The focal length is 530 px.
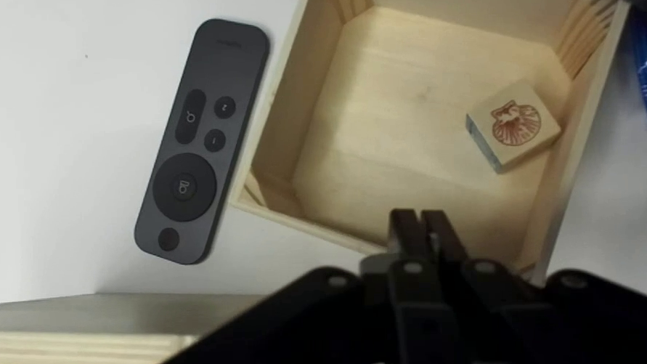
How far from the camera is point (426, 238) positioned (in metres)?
0.147

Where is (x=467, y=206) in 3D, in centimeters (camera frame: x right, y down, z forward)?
(7.1, 1.2, 26.6)

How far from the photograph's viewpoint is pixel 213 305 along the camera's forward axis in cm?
23.3

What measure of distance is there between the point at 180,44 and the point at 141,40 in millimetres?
26

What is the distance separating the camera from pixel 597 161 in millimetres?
257

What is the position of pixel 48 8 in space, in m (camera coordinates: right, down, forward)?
(-0.178, -0.112, 0.343)

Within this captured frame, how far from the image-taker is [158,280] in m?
0.299

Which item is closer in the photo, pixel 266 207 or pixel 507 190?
pixel 266 207

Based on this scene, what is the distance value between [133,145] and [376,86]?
147 millimetres

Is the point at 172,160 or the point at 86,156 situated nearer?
the point at 172,160

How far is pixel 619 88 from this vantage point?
259 millimetres

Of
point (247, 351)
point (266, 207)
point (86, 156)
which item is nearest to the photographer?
point (247, 351)

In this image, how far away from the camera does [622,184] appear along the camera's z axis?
253mm

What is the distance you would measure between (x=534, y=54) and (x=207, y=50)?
17.7 centimetres

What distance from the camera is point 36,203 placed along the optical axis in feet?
1.067

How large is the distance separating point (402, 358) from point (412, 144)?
0.646 feet

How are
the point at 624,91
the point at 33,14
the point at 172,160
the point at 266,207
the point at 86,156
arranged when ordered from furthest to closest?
the point at 33,14
the point at 86,156
the point at 172,160
the point at 624,91
the point at 266,207

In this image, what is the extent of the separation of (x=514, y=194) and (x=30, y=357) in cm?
21.3

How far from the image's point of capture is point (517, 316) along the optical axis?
0.101 metres

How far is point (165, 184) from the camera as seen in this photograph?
0.982 ft

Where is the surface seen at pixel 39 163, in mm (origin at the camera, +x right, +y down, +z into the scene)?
(-176, -11, 328)

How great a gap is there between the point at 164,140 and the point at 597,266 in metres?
0.234

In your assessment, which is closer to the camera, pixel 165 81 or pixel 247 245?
pixel 247 245
